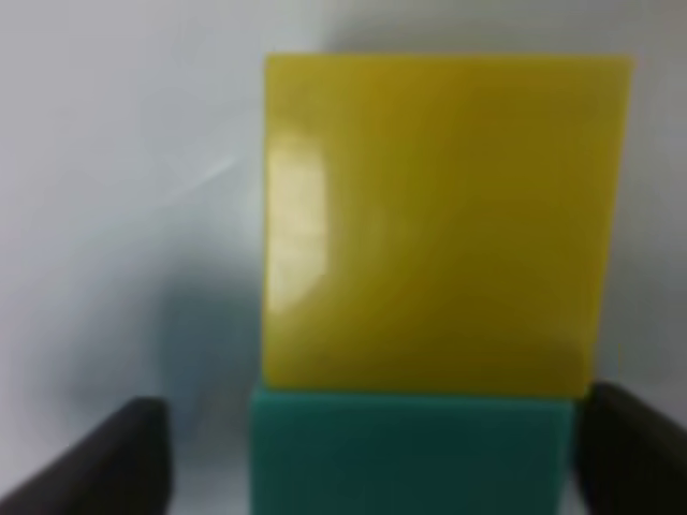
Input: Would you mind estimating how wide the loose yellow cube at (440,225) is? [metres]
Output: Something like 0.047 m.
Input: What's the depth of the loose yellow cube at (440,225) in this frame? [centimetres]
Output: Around 9.1 cm.
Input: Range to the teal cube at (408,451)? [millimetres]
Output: The camera is 97 mm from the teal cube at (408,451).
